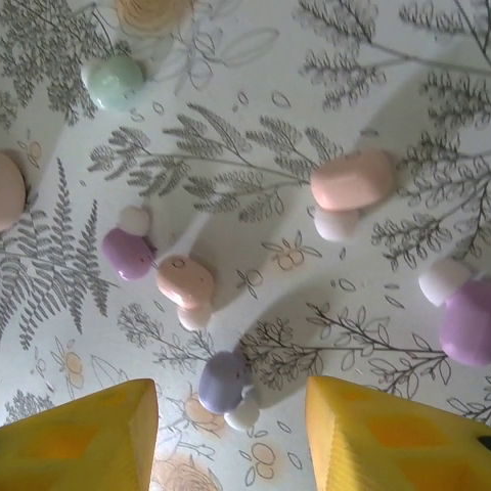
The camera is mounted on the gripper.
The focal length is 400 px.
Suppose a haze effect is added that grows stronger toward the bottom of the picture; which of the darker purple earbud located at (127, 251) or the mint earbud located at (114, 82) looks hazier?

the darker purple earbud

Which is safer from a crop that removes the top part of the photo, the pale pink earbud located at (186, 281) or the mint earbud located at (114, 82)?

the pale pink earbud

